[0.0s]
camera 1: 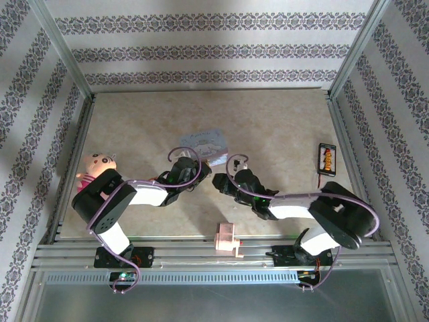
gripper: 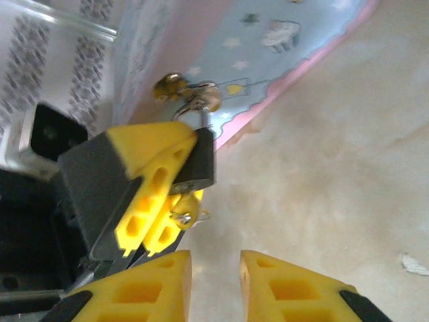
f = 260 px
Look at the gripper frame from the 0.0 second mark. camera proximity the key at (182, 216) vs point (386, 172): point (386, 172)
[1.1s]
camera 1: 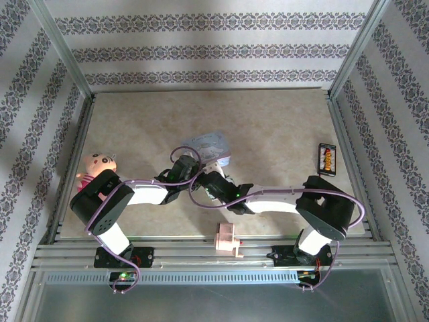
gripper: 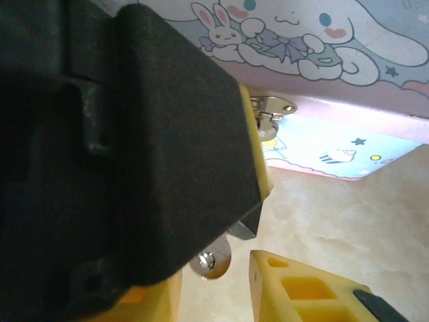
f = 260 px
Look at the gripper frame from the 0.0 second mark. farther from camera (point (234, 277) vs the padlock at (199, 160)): point (234, 277)
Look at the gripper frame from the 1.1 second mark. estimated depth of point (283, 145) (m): 0.146
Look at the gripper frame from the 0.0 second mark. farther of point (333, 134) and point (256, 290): point (333, 134)
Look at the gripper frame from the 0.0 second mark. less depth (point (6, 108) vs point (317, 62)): point (317, 62)
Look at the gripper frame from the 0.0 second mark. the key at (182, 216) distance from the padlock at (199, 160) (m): 0.030
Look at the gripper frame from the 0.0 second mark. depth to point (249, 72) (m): 0.140
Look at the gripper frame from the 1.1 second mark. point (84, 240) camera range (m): 0.042
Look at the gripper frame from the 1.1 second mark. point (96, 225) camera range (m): 0.044
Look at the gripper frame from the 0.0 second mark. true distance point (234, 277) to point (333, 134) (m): 0.111
